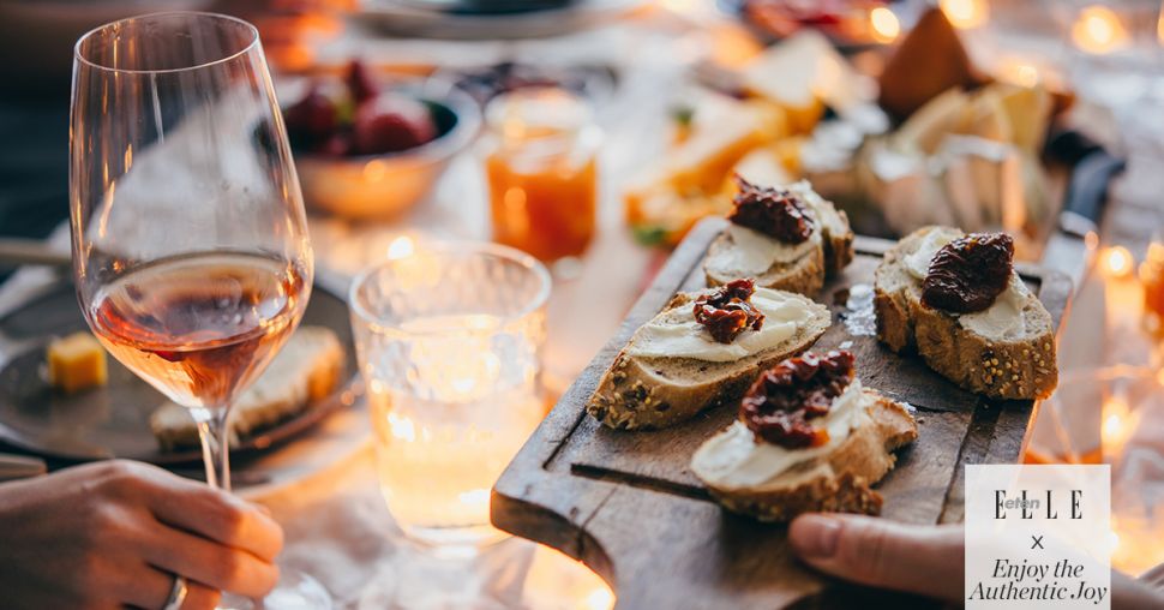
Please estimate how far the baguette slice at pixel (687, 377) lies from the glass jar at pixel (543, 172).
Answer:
32 centimeters.
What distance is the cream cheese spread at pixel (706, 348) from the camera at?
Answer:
57 centimeters.
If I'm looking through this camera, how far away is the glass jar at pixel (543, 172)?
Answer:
86 centimeters.
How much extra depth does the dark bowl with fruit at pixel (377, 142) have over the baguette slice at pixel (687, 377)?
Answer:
34 centimeters.
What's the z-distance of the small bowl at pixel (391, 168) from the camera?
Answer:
88 centimeters.
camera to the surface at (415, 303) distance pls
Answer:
72 centimeters.
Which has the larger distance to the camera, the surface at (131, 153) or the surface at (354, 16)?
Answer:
The surface at (354, 16).
